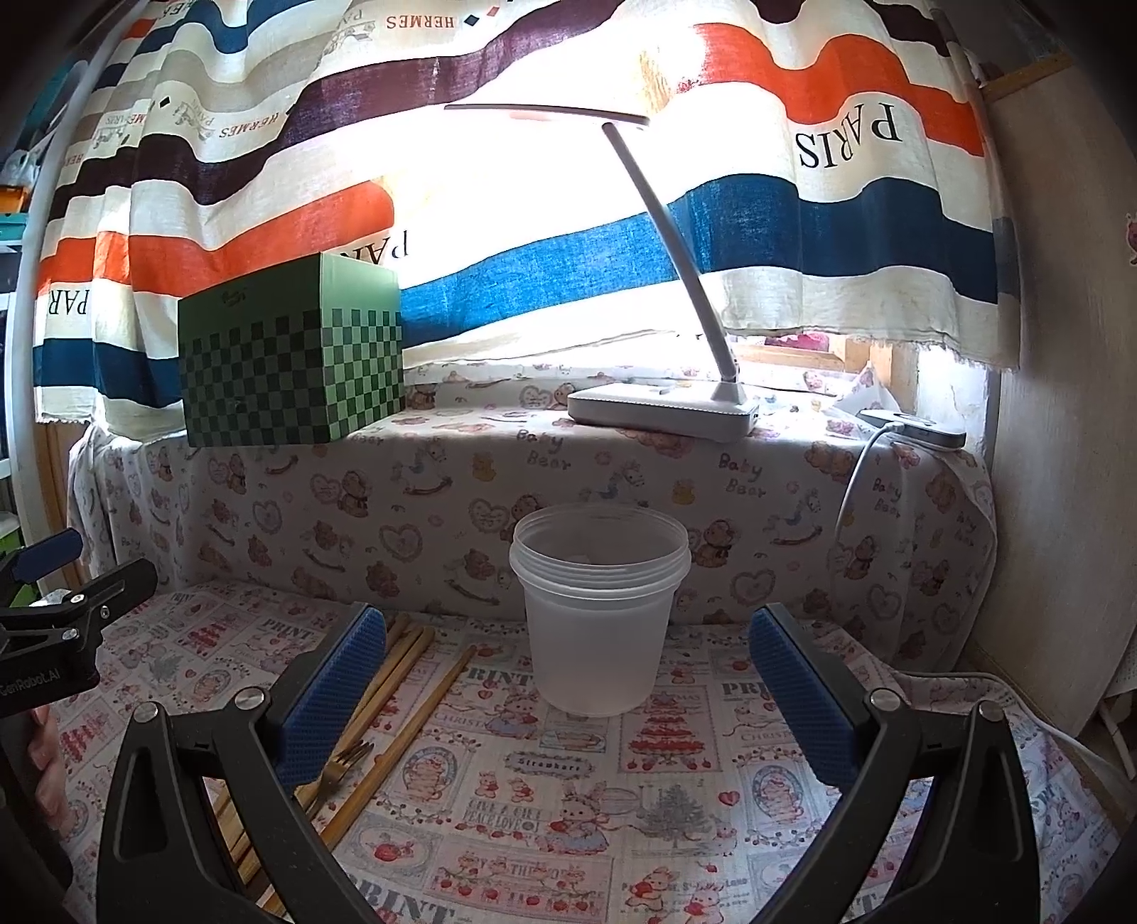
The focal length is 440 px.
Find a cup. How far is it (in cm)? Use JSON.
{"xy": [600, 612], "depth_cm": 19.9}
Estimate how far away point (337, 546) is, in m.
0.32
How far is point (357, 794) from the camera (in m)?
0.15
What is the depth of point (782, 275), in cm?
23.0
